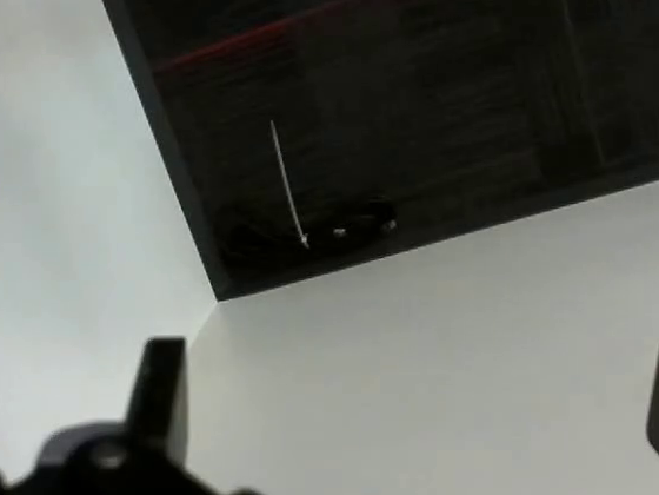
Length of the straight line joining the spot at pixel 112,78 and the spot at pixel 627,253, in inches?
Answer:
Approximately 29.4 in
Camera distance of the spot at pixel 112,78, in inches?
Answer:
Approximately 48.9 in
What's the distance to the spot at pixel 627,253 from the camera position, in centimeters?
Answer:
Approximately 113.3 cm
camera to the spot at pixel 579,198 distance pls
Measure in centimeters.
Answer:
Approximately 141.7 cm
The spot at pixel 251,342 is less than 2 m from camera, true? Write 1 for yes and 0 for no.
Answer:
1
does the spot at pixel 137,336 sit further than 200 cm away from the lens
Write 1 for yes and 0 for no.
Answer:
0
